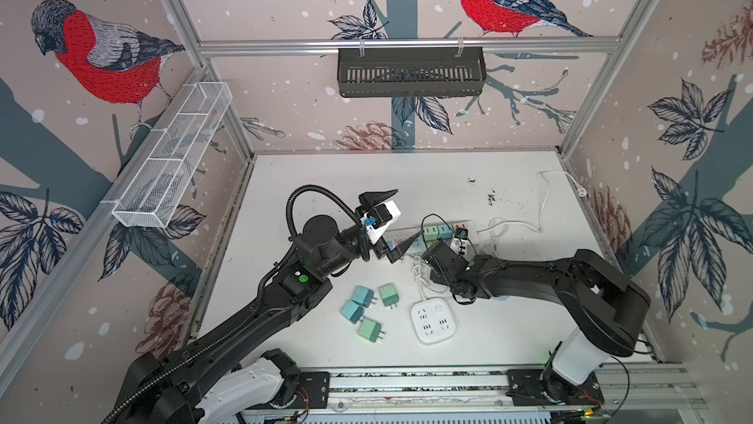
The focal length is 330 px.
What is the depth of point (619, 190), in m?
0.97
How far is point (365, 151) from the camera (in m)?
1.27
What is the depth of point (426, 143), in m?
1.25
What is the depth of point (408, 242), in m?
0.62
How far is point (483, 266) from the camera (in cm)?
65.2
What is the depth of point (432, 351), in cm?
80.0
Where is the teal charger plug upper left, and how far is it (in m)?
(364, 296), 0.861 m
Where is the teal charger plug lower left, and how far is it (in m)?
(353, 312), 0.840 m
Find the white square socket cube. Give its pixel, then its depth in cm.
(433, 319), 82.4 cm
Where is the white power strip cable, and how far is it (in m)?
(581, 191), 1.144 m
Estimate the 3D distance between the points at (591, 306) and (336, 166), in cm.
90.8
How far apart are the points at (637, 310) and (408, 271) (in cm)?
54.9
